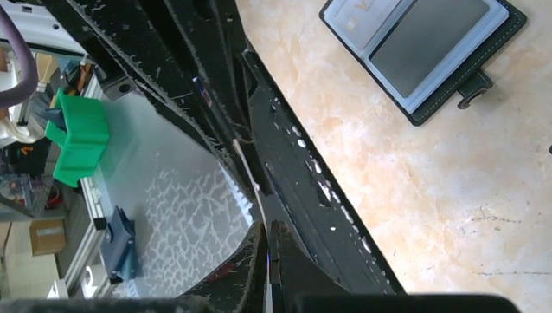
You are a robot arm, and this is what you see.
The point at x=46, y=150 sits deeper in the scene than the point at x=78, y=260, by 89.9 inches.
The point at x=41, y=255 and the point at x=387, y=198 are 176.5 inches apart.
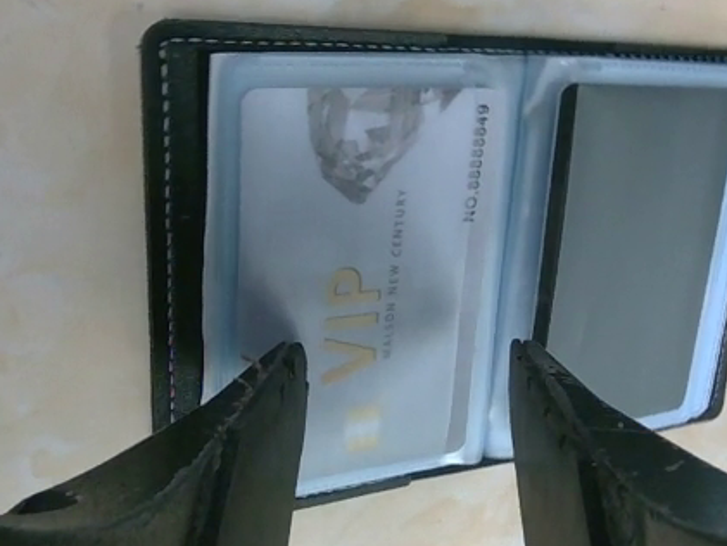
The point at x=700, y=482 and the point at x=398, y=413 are 3.6 inches apart.
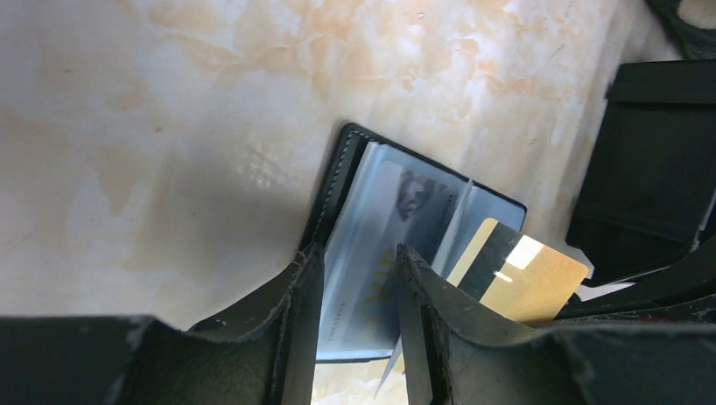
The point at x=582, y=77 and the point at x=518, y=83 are 3.0 inches apart.
